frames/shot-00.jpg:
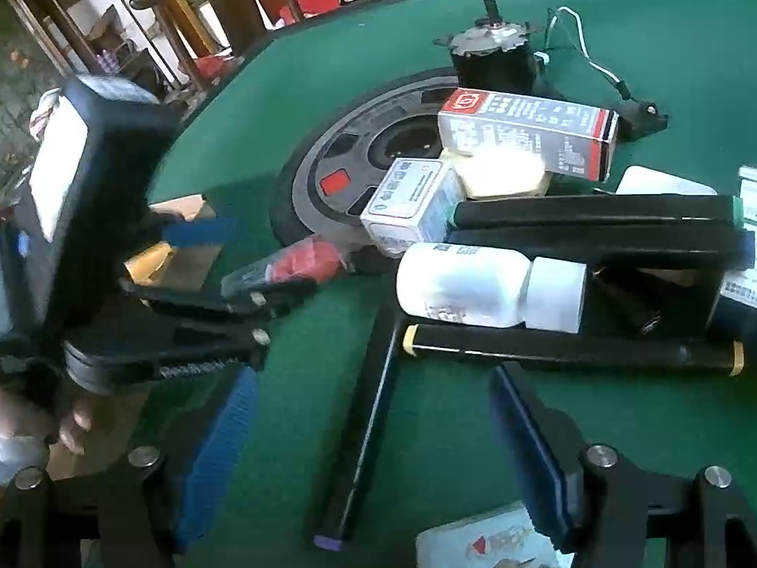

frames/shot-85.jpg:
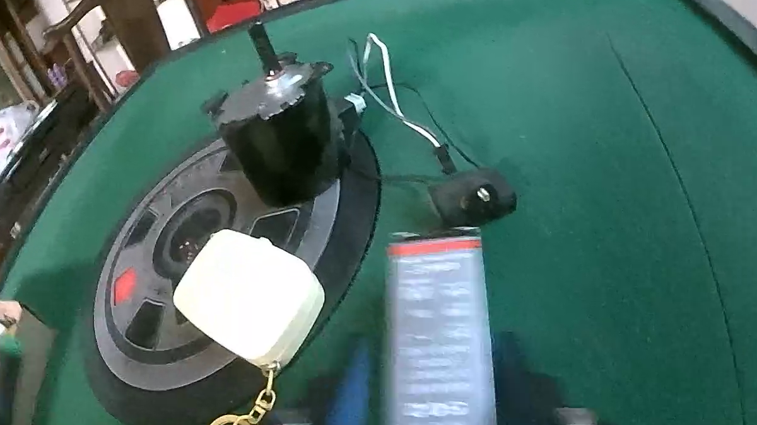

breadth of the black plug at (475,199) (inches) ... 1.2
